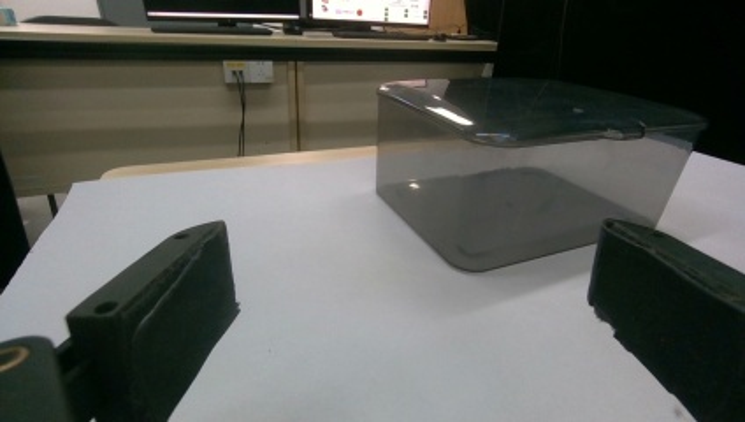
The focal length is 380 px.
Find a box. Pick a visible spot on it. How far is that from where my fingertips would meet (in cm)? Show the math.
Where the fingertips would meet: at (405, 236), depth ≈ 11.4 cm
Box: at (529, 167), depth ≈ 24.4 cm
Ahead = object depth - fingertip depth = 24.4 - 11.4 = 13.0 cm
Right of the fingertips ≈ 9.1 cm
Down from the fingertips ≈ -3.5 cm
Total distance = √(ahead² + right² + down²) = √(13.0² + 9.1² + (-3.5)²) = 16.2 cm
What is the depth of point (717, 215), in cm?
37.9
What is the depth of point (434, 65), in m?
1.661
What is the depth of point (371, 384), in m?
0.188
